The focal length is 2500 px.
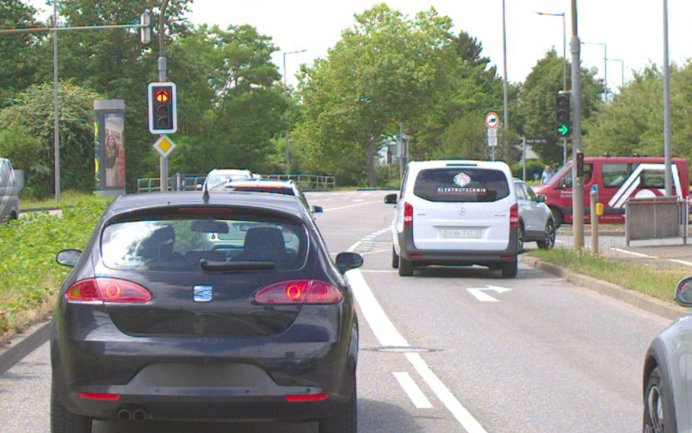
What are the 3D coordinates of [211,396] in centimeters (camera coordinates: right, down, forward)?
(-70, 94, 1307)

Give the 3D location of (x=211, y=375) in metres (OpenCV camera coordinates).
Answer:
(-0.71, 0.83, 13.18)

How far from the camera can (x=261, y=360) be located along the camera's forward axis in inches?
516

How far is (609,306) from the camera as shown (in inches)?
1209

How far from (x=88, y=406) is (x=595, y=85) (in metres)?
31.9

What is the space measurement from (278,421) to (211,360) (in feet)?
1.58

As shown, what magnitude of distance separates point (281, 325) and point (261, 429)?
0.58 metres

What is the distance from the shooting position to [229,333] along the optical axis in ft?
43.4

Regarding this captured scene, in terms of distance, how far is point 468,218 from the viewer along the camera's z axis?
38.9 metres

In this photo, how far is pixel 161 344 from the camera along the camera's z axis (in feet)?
42.9

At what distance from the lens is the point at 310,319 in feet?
43.4

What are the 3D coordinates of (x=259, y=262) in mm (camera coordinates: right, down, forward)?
(-479, 251, 13830)

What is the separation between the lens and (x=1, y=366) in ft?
59.4

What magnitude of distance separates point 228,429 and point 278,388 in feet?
1.15

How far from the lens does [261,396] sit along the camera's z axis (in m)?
13.1

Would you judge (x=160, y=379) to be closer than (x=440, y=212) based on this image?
Yes

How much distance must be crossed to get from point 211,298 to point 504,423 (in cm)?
338

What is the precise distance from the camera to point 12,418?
1577cm

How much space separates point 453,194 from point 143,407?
26.0m
